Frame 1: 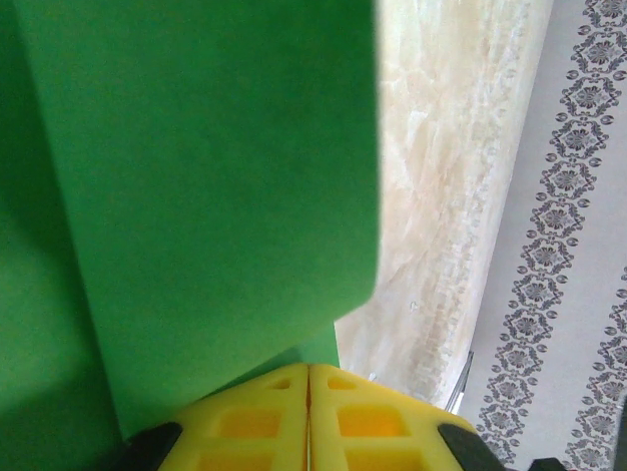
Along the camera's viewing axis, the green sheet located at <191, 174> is 5.9 cm out.
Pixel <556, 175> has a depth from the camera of 59.2 cm.
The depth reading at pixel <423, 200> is 18.1 cm.
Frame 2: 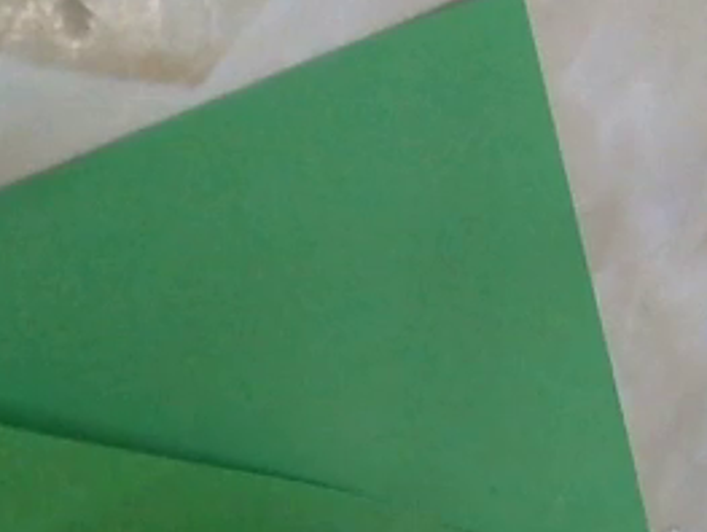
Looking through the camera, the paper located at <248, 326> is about 8.2 cm away.
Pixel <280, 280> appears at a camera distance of 8.3 cm.
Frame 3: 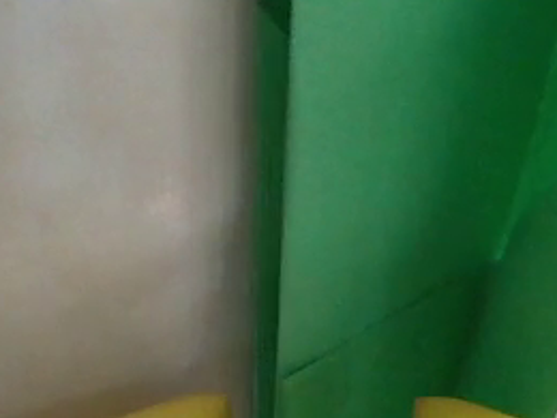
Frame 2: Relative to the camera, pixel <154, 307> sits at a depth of 7.5 cm.
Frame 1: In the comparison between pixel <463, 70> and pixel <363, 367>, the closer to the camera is pixel <363, 367>.
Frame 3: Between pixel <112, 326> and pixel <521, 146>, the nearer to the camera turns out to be pixel <112, 326>.
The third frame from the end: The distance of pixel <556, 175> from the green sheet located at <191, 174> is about 66.0 cm.
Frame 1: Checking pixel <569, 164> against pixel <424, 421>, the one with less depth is pixel <424, 421>.
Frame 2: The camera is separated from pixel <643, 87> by 11.5 cm.
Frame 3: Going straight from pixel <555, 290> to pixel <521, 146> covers 2.1 cm.
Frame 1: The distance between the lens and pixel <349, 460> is 5.7 cm.
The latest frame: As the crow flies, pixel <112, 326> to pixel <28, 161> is 2.1 cm.
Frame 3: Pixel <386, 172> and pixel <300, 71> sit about 2.0 cm from each other.
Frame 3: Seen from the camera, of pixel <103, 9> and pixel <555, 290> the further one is pixel <555, 290>.
